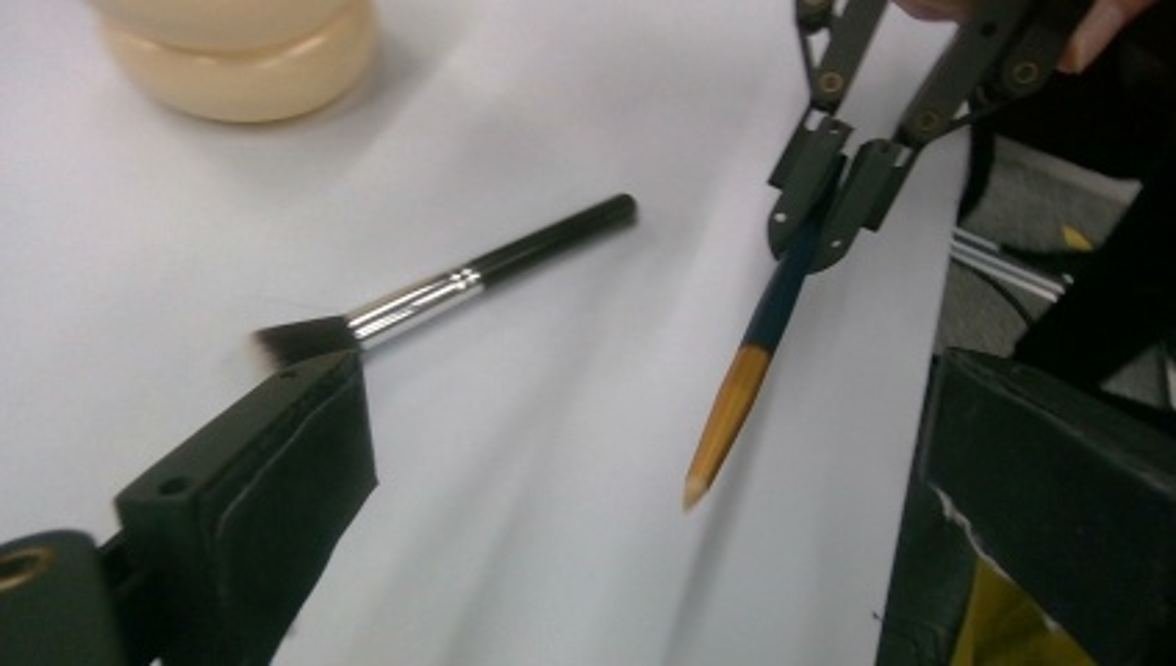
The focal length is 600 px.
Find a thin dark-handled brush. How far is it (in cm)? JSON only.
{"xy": [300, 339], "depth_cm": 18.3}
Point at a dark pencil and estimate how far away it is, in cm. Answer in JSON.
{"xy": [777, 301], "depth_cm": 15.6}
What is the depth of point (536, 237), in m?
0.22
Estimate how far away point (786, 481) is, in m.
0.20
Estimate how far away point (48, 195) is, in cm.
21.2
